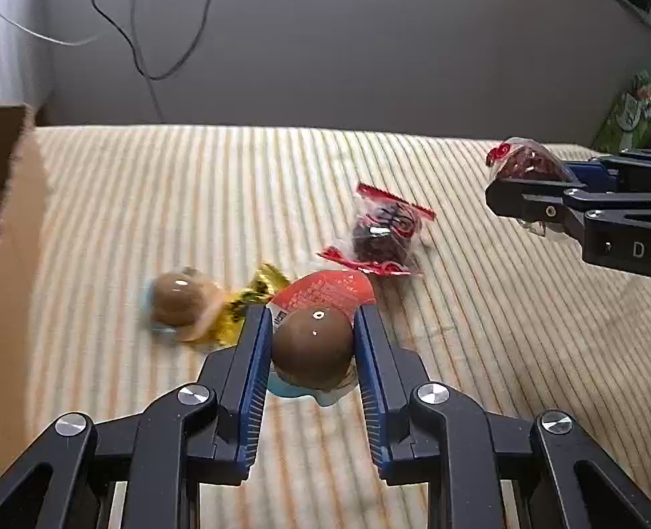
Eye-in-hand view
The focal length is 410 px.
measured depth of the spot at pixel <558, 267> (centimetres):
27
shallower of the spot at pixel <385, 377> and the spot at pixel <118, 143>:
spot at pixel <385, 377>
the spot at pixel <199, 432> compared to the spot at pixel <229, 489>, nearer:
spot at pixel <199, 432>
